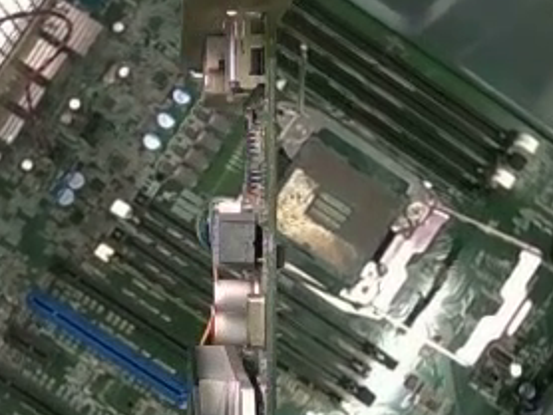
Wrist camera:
**Question:** What's the depth of point [466, 326] in this frame, in m?
**Answer:** 0.400

**Question:** How far is point [341, 396] from where the picture was taken, in m?
**Answer:** 0.390

**Question:** Camera distance of point [0, 386], in m?
**Answer:** 0.369

**Question:** need distance point [337, 163] to point [466, 326]
[m]
**Answer:** 0.104

**Question:** How far from the camera would you say point [498, 235] is, in m?
**Answer:** 0.364

**Question:** I want to know how far point [378, 136] is from point [341, 396]. [m]
**Answer:** 0.130

**Question:** What's the 3D distance point [0, 386] to point [285, 28], in m?
**Answer:** 0.224

**Question:** What depth does the camera see point [378, 136] at, in m?
**Answer:** 0.397

